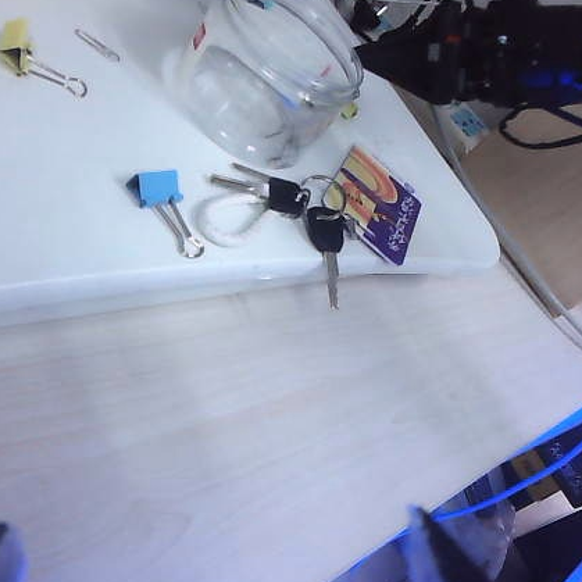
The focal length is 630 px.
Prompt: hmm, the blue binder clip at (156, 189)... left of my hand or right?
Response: left

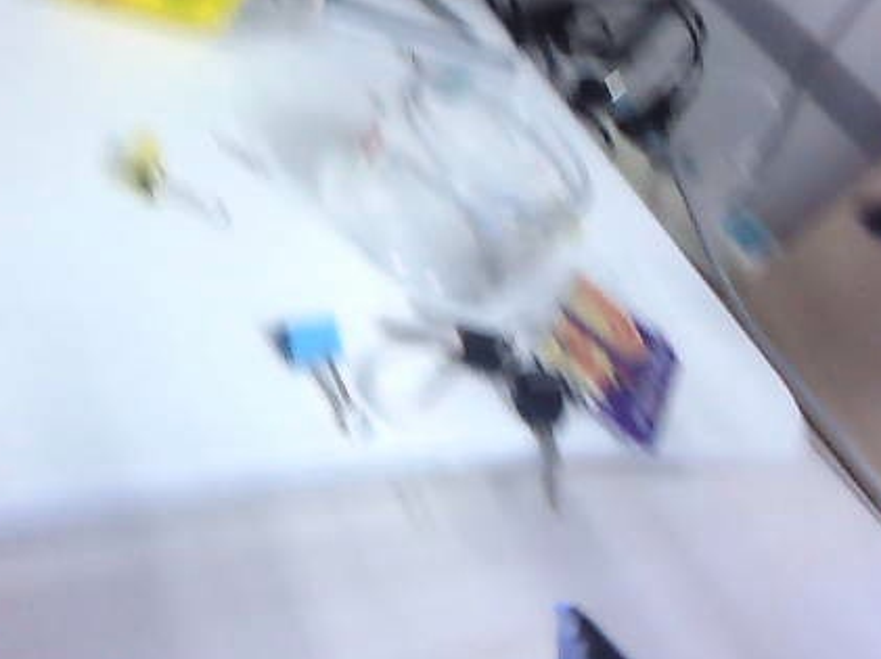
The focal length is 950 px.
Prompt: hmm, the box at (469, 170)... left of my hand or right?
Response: right

